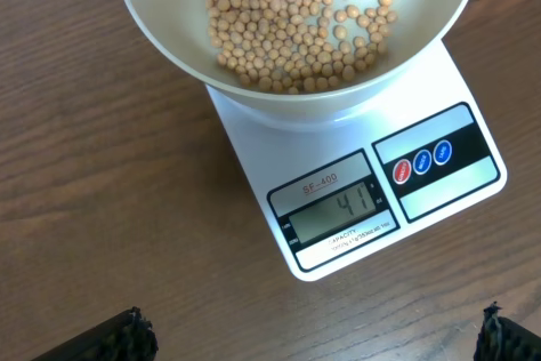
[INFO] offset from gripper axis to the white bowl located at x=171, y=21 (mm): left by 77 and up by 74
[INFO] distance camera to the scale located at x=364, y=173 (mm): 233
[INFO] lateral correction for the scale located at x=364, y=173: right
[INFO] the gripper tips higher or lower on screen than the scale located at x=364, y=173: lower
